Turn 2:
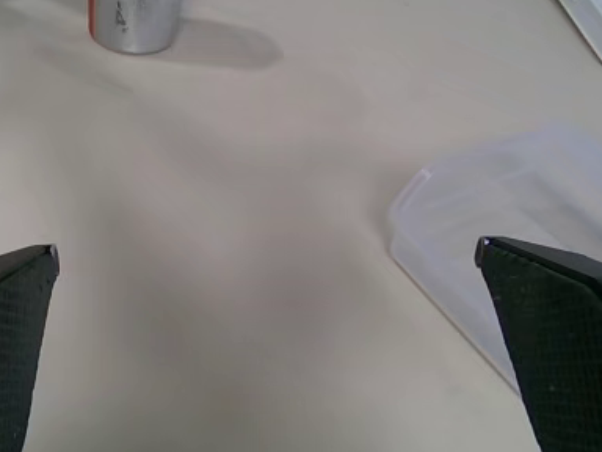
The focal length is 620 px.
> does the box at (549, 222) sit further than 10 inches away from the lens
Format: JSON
{"estimate": true}
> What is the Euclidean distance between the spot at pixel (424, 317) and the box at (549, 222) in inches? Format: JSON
{"estimate_in": 4.1}
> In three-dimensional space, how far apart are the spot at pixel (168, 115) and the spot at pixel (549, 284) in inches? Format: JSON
{"estimate_in": 10.1}
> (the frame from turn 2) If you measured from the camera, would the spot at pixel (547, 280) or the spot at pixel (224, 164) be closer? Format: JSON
{"estimate": "spot at pixel (547, 280)"}
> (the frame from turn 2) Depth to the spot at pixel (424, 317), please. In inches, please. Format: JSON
{"estimate_in": 10.2}
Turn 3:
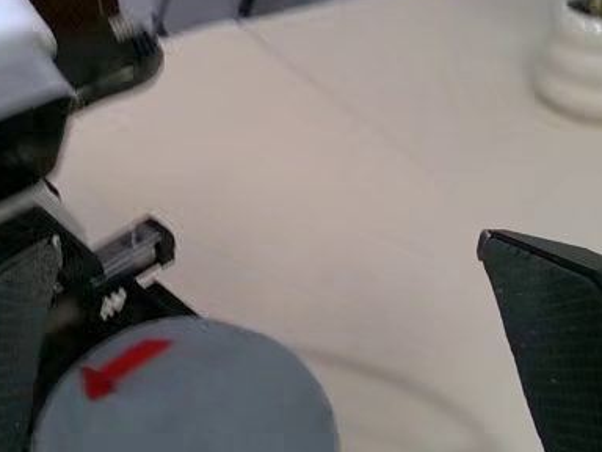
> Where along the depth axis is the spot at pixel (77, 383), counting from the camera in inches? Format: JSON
{"estimate_in": 4.6}
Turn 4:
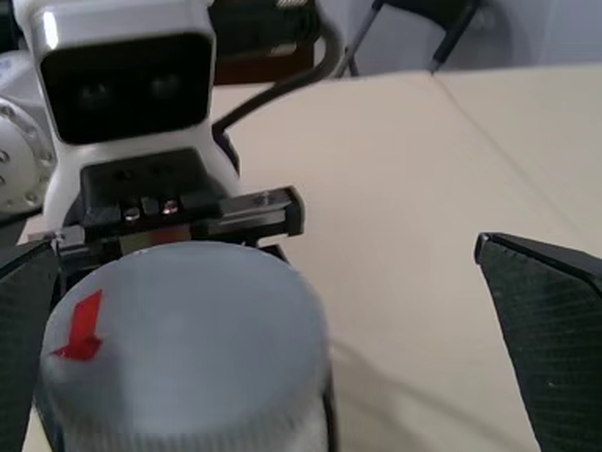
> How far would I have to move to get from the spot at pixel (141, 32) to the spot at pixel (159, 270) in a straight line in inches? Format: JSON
{"estimate_in": 2.2}
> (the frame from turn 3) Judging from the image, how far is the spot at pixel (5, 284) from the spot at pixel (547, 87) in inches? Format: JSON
{"estimate_in": 19.1}
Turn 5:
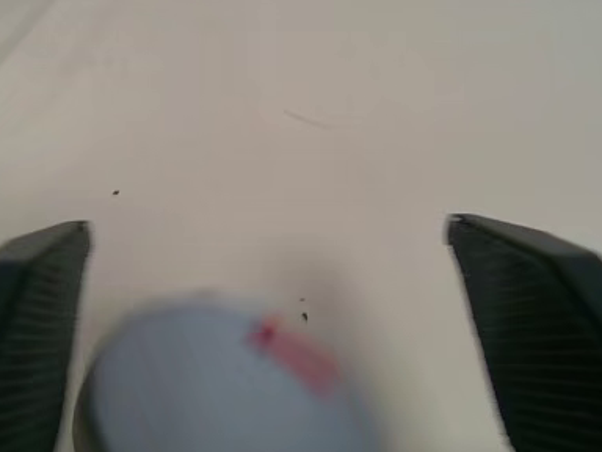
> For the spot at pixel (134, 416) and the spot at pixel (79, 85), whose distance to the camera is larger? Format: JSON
{"estimate": "spot at pixel (79, 85)"}
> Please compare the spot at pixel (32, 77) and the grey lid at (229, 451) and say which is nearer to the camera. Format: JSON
{"estimate": "grey lid at (229, 451)"}
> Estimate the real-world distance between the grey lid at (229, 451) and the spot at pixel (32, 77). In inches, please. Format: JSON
{"estimate_in": 5.6}
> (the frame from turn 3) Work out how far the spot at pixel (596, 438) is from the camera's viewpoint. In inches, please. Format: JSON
{"estimate_in": 3.1}
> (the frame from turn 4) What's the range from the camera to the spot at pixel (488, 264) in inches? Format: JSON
{"estimate_in": 4.2}
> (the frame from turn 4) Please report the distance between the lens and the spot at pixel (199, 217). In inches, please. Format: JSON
{"estimate_in": 6.4}
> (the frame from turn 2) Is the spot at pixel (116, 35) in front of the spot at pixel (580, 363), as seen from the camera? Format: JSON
{"estimate": false}
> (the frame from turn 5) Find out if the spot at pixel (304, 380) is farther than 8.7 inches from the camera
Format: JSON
{"estimate": false}
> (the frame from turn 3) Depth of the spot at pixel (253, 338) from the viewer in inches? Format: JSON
{"estimate_in": 5.0}
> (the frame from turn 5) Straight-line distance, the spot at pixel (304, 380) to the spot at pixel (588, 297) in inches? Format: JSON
{"estimate_in": 1.7}
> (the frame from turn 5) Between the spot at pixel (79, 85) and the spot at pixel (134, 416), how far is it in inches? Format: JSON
{"estimate_in": 4.9}
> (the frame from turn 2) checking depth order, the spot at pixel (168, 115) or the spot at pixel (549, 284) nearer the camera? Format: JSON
{"estimate": "spot at pixel (549, 284)"}
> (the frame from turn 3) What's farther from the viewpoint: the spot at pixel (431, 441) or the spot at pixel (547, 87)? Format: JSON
{"estimate": "spot at pixel (547, 87)"}
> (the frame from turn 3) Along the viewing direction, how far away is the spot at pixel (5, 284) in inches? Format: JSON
{"estimate_in": 3.0}
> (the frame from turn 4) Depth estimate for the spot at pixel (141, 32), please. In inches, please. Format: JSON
{"estimate_in": 5.2}
